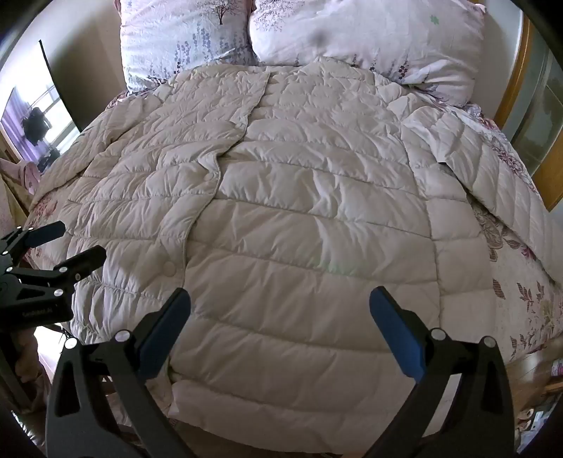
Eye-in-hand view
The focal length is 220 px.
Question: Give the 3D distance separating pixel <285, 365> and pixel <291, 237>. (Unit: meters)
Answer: 0.084 m

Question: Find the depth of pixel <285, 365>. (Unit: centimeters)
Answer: 10.5 cm

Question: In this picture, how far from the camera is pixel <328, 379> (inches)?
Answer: 3.9 in

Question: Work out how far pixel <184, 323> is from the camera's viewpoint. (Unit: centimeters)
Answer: 9.3 cm

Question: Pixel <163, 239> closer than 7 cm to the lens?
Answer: no

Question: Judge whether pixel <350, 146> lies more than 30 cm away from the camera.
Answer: no

